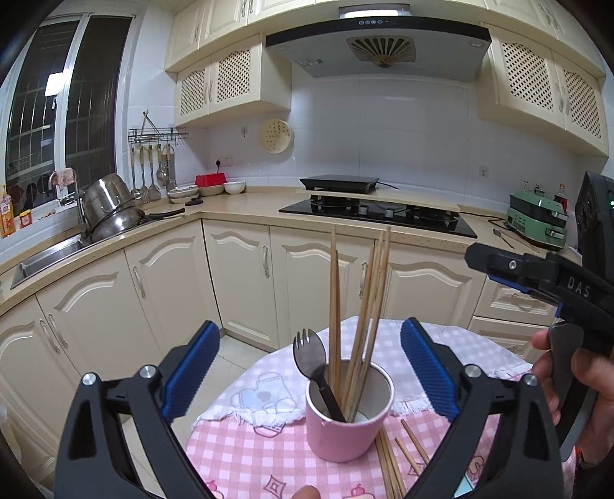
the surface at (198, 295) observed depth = 112.4 centimetres
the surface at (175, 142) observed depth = 133.2 centimetres
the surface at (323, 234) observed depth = 82.7 centimetres
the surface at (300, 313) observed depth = 101.5 centimetres
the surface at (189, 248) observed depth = 103.0 centimetres
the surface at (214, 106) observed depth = 110.2 centimetres
